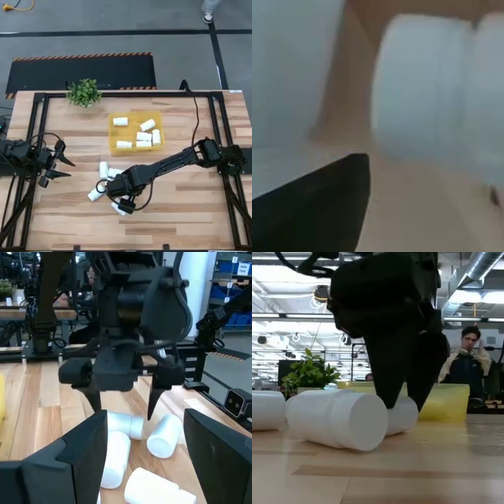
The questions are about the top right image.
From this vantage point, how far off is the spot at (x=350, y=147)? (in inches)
Around 5.7 inches.
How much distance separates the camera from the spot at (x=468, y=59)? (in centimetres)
Around 8.8 centimetres.
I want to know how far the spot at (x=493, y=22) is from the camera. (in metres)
Around 0.092 metres.
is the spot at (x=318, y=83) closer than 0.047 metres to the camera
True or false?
False.
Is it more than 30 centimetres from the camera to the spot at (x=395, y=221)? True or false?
False.
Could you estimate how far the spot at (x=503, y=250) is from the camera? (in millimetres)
Around 142 millimetres.
